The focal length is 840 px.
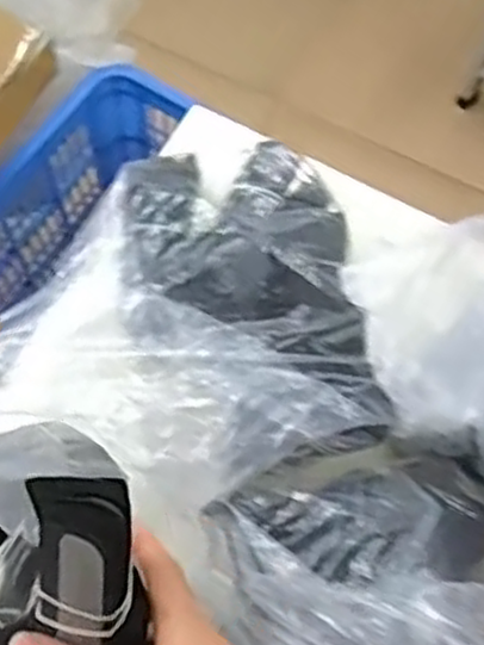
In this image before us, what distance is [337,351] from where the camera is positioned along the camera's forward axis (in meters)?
0.508

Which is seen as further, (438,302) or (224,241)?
(224,241)

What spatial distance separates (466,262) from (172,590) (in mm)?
228

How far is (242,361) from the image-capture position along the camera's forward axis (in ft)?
1.604

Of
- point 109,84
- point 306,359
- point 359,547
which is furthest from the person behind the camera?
point 109,84

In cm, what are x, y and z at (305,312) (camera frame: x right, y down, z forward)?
(4.0, -0.6, 53.2)

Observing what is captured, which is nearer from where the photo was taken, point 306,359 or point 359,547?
point 359,547

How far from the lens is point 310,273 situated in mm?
537

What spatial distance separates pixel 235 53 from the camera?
1797mm

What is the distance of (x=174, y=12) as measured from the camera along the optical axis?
1763 mm

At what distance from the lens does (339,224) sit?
585 millimetres

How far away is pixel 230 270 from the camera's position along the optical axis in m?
0.526

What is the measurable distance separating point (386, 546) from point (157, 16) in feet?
5.006

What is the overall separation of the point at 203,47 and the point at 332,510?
1.493 metres

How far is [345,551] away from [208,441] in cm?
9.7

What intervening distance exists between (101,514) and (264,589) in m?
0.132

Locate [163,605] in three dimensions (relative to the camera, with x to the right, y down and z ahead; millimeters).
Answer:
(-33, 120, 362)

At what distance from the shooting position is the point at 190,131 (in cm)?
67.9

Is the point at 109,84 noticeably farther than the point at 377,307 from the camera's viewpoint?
Yes

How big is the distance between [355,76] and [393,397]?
1.411 m

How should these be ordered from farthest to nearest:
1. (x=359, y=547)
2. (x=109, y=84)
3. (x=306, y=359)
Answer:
(x=109, y=84) → (x=306, y=359) → (x=359, y=547)

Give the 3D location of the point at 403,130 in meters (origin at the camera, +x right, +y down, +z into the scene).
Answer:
(0.327, -0.390, 1.711)

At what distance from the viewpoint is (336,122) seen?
1.746 m
